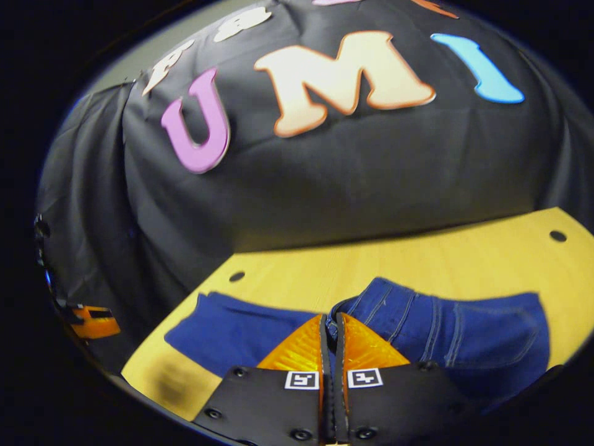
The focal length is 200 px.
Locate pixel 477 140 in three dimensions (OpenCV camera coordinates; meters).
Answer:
(0.353, -0.200, 0.240)

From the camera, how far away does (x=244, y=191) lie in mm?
482

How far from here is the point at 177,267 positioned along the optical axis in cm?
78.0

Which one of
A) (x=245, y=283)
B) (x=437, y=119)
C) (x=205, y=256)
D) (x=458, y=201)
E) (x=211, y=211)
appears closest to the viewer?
(x=437, y=119)

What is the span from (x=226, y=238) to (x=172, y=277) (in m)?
0.429

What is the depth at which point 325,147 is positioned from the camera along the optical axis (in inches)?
14.39

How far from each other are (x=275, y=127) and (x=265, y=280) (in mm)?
391

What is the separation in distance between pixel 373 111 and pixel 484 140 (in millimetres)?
252

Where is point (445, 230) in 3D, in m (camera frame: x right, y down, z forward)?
(0.345, 0.019, 0.367)

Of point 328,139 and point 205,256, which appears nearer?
point 328,139

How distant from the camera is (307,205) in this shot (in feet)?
1.484

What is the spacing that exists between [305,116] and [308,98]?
4.6 cm

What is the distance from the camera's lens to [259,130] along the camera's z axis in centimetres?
38.8

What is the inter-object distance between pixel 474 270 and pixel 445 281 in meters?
0.065

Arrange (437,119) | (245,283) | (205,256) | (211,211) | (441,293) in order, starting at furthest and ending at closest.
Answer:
(205,256) > (211,211) > (245,283) > (437,119) > (441,293)

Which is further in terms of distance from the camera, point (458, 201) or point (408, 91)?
point (458, 201)

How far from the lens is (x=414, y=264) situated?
0.317 m

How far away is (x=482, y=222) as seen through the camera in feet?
1.049

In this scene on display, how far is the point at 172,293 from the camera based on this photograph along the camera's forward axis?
0.702m

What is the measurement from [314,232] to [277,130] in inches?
11.35

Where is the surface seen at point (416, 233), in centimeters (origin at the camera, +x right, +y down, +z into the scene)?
(27.9, 2.8, 40.4)

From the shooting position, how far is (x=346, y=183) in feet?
1.283
